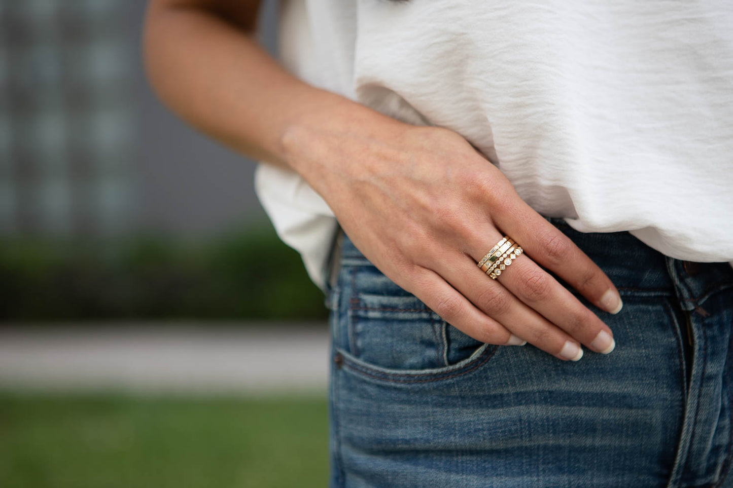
Q1. How far is the stacked gold ring @ x=500, y=257 from where the picture was taken?
A1. roughly 40.2 cm

Q2. How far is the point at x=390, y=39 from where the picture was taken?
A2. roughly 42.0 cm

Q3. How far is the point at x=606, y=412 from where the picture was taken?
A3. roughly 41.1 cm

